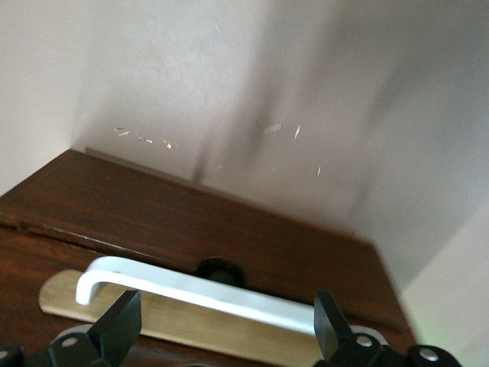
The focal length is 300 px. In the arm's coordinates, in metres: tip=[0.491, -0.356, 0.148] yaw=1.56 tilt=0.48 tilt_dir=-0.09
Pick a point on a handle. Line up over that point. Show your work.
Handle: at (229, 295)
Where the gripper would land: (228, 293)
Error right in the picture ≈ 0.000 m
Error up in the picture ≈ -0.004 m
Picture right, in the arm's axes = (cos(yaw), sin(yaw)) = (cos(1.56), sin(1.56)) = (0.011, 1.000)
Picture up, in the arm's axes = (-sin(yaw), cos(yaw)) = (-1.000, 0.011)
Move = error right × picture right + error up × picture up = 0.000 × (0.011, 1.000) + (-0.004) × (-1.000, 0.011) = (0.004, 0.000) m
Target = tip + move = (0.491, -0.356) + (0.004, 0.000) = (0.495, -0.356) m
Length of the move = √(0.004² + 0.000²) = 0.004 m
Lined up already (within 0.02 m)? 0.004 < 0.02, so yes
